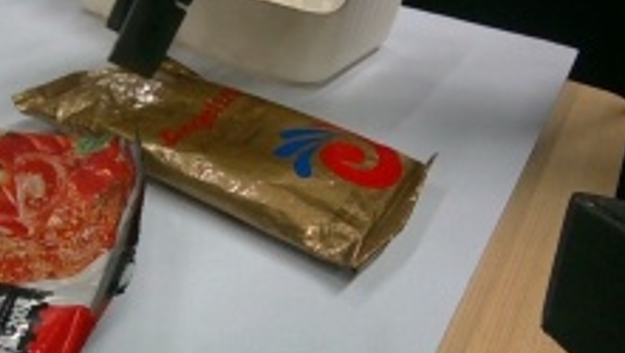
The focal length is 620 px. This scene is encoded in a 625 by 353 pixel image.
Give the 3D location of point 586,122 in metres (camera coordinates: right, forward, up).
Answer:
(0.189, 0.472, 0.037)

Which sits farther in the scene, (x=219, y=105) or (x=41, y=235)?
(x=219, y=105)

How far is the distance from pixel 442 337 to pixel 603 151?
25.5 cm

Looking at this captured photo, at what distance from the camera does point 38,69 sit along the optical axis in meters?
0.368

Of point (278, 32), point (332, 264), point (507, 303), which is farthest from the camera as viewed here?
point (278, 32)

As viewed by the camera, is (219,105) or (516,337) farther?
(219,105)

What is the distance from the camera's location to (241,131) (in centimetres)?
29.9

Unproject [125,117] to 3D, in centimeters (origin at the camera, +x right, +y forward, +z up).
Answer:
(-9.2, 29.2, 2.9)

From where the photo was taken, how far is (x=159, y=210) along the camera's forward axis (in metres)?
0.273

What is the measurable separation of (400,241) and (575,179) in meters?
0.164

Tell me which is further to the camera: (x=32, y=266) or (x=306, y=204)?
(x=306, y=204)

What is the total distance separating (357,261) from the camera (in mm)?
253

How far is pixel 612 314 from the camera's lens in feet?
0.285

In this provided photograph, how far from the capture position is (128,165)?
0.785ft

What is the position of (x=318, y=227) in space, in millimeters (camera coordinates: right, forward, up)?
(1, 259, -21)

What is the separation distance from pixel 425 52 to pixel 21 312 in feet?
1.281

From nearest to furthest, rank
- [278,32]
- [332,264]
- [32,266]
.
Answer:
[32,266]
[332,264]
[278,32]

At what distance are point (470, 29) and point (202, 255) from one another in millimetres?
385

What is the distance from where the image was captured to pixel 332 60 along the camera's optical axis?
1.305 feet

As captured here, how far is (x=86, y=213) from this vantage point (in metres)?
0.215

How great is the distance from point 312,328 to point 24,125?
19.4 cm

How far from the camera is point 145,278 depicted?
236mm

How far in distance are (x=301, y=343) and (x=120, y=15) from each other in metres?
0.230
